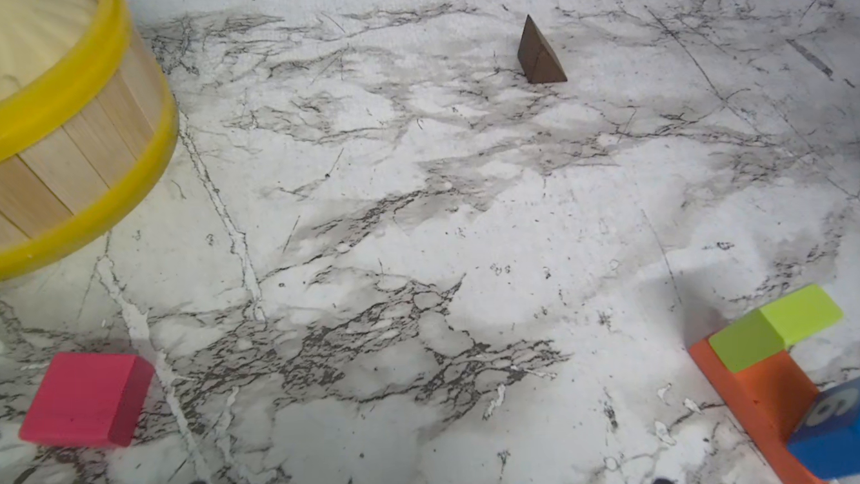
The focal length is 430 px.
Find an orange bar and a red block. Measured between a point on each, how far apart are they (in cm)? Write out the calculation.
Orange bar: pixel (770, 392), depth ~ 17.3 cm
Red block: pixel (86, 408), depth ~ 15.5 cm
Offset in the image plane ~ 25.9 cm
Depth offset = 17.3 - 15.5 = 1.8 cm
Total distance = sqrt(offset in the image plane**2 + depth offset**2) = sqrt(25.9**2 + 1.8**2) = 26.0 cm
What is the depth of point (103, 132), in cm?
19.0
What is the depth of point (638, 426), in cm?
17.8
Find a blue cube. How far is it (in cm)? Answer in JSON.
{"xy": [851, 435], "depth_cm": 13.9}
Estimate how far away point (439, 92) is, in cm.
27.4
